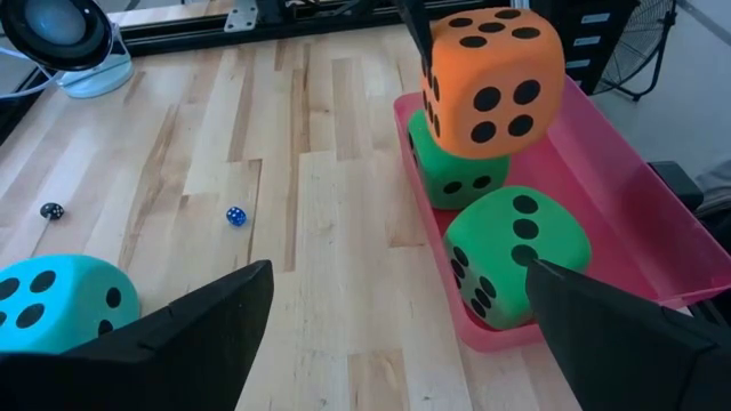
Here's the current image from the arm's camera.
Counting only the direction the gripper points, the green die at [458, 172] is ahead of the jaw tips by 21.5 centimetres.
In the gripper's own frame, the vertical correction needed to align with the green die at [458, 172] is 2.5 centimetres down.
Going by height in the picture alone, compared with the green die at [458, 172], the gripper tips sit lower.
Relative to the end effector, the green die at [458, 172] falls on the right.
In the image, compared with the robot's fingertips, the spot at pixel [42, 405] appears lower.
